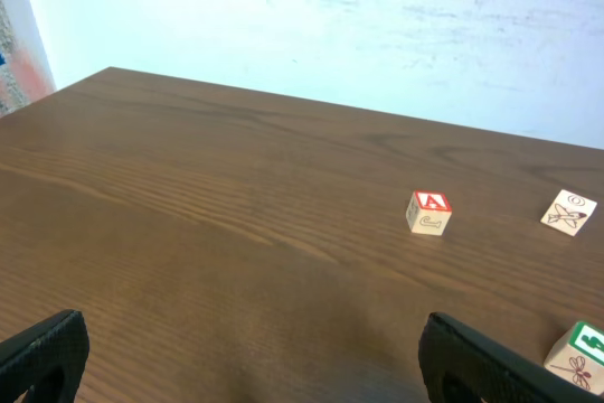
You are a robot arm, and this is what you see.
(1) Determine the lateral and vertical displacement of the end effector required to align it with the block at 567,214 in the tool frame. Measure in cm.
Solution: right 31.2, down 9.5
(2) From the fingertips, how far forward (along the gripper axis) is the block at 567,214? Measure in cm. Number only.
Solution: 24.2
